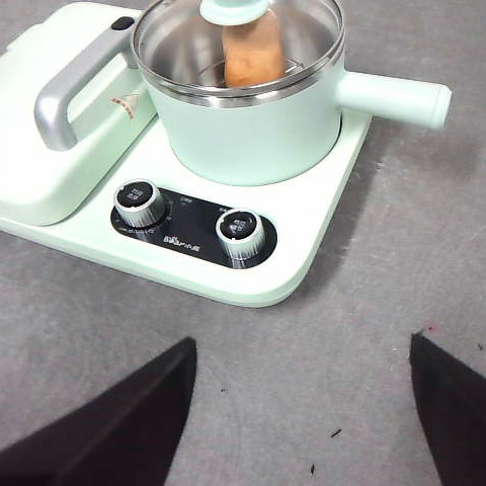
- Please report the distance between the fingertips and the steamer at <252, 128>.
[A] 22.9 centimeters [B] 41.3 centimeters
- A
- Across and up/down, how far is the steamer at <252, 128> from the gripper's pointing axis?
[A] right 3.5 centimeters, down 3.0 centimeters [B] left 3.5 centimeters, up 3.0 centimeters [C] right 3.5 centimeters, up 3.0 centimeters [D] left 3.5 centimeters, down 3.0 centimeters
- B
